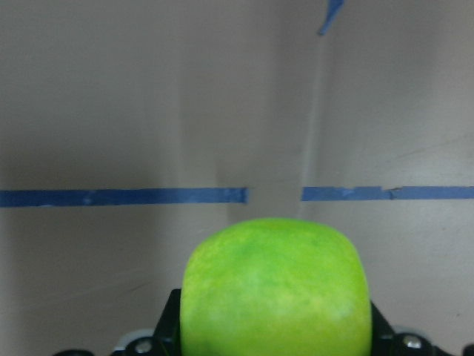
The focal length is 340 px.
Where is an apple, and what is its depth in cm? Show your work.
Location: (275, 285)
Edges: (182, 287), (367, 287)
Apparent span = 367 - 182 = 185 px
Physical span ~ 7.5 cm
Distance = focal length * physical span / apparent span = 340 * 7.5 / 185 = 13.8 cm
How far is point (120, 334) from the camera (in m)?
0.228
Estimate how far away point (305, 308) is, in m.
0.124
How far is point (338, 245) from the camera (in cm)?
14.6
